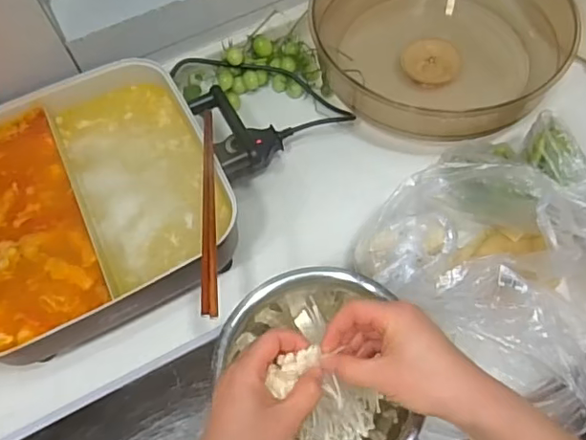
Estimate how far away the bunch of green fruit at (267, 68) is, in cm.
79.5
